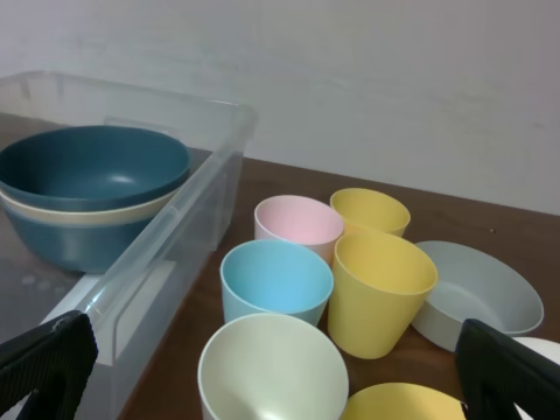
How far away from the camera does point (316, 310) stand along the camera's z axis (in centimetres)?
23.6

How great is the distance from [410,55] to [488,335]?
508 millimetres

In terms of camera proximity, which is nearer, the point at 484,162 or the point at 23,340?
the point at 23,340

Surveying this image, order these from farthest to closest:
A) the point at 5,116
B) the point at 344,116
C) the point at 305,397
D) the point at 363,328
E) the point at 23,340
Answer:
1. the point at 344,116
2. the point at 5,116
3. the point at 363,328
4. the point at 305,397
5. the point at 23,340

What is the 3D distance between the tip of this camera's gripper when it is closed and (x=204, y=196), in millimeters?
176

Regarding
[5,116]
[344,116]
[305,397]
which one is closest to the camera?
[305,397]

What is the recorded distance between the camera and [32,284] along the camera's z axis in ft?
1.050

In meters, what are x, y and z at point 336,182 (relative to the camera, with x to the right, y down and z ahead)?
(0.088, -0.043, 0.595)

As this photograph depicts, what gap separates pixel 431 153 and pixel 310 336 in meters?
0.445

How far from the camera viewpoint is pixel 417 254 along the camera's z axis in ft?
1.000

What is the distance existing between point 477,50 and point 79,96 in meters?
0.500

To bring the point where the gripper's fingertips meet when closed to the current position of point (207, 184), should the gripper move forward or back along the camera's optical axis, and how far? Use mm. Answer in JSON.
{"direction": "forward", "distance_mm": 156}

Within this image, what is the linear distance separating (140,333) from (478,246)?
16.55 inches

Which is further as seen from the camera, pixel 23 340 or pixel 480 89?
pixel 480 89

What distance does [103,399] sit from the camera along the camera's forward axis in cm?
21.1

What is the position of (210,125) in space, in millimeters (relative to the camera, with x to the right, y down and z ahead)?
(-75, -92, 409)

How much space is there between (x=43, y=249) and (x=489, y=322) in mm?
404

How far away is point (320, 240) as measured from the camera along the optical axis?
34.6cm

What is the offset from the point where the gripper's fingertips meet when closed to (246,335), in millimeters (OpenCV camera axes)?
(-17, 39, 128)

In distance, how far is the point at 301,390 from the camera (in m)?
0.230

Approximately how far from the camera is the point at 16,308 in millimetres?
296

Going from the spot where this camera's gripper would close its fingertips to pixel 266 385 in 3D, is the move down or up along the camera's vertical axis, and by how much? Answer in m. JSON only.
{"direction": "down", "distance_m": 0.078}

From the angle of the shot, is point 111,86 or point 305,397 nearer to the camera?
point 305,397

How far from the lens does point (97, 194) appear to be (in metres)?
0.403

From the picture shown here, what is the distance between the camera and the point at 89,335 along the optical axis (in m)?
0.094

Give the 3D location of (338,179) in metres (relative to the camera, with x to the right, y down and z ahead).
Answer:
(0.093, -0.049, 0.605)

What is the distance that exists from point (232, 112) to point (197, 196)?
0.190 m
